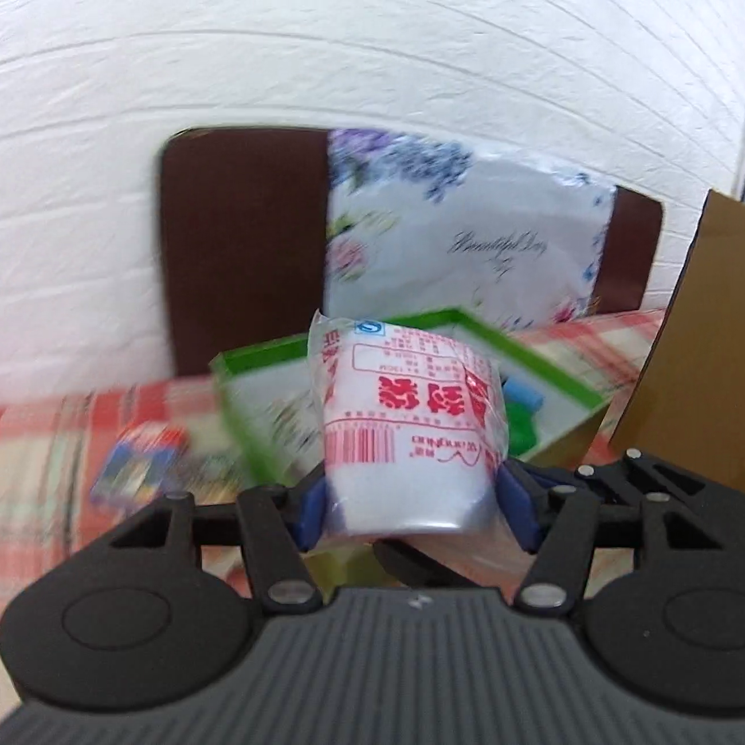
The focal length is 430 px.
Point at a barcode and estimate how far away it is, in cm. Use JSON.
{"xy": [356, 443], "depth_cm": 12.7}
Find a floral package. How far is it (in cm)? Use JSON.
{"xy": [410, 407], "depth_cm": 13.6}
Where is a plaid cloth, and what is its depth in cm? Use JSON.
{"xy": [76, 433], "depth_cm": 29.5}
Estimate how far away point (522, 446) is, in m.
0.373
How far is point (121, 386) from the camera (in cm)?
38.1
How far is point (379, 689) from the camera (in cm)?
4.1
